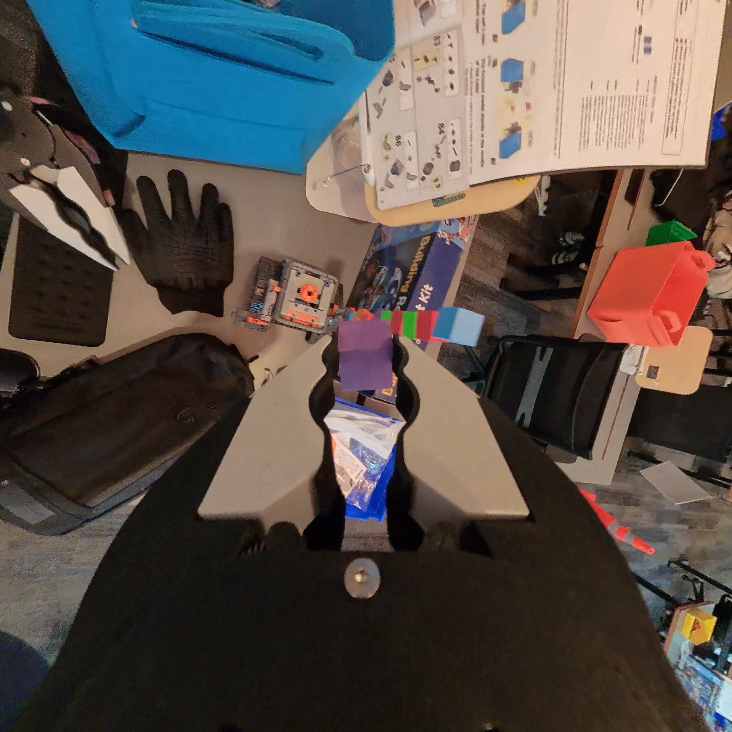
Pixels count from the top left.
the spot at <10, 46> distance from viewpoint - 109.2 centimeters
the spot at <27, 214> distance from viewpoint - 31.8 centimeters
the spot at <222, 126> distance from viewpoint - 38.6 centimeters
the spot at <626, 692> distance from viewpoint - 3.9 centimeters
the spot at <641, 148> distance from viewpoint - 37.3 centimeters
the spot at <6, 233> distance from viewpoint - 51.2 centimeters
